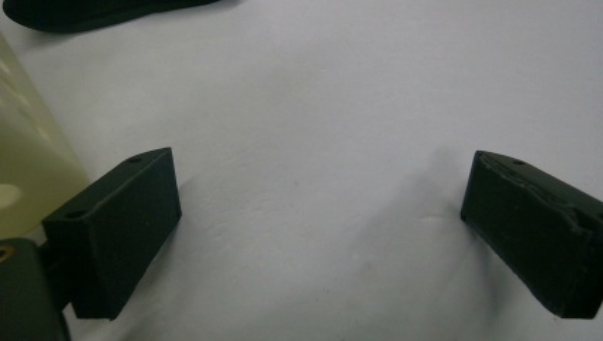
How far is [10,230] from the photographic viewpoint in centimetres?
8.5

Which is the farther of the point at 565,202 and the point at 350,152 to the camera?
the point at 350,152

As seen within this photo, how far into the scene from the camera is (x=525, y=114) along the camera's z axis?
11.7 cm

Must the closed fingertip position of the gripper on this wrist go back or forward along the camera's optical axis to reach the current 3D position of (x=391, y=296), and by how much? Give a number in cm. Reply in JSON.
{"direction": "back", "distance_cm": 2.4}

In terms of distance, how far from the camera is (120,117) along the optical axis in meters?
0.111

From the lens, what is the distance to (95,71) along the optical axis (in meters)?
0.119

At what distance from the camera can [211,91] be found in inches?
4.60

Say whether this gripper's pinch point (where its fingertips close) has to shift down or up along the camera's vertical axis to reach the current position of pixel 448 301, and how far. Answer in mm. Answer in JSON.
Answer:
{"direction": "down", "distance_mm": 36}

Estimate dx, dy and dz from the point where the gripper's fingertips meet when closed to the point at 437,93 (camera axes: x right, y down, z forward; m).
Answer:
(0.043, -0.032, 0.008)

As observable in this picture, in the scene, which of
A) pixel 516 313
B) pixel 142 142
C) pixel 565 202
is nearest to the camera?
pixel 565 202

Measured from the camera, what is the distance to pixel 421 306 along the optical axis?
0.087 m

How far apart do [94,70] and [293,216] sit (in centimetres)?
9.8

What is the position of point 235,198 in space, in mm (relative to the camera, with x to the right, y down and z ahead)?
(-21, 9, 99)

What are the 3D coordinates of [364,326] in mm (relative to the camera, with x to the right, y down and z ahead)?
(17, 43, 85)

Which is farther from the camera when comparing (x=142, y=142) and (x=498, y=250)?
(x=142, y=142)

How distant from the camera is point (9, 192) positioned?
7.6 cm

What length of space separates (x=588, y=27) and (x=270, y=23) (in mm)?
140

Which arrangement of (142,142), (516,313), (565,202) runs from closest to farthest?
(565,202)
(516,313)
(142,142)

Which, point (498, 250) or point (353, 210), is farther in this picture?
point (353, 210)

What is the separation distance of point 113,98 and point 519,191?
0.431 feet

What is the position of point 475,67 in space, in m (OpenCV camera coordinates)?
(0.072, -0.043, 0.126)

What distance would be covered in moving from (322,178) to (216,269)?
4.3 centimetres

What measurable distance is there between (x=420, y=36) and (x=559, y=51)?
0.195ft

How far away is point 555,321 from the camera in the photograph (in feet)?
0.283

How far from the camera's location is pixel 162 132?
0.109 m

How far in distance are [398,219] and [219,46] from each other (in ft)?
0.319

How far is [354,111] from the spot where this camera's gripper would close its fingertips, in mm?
26
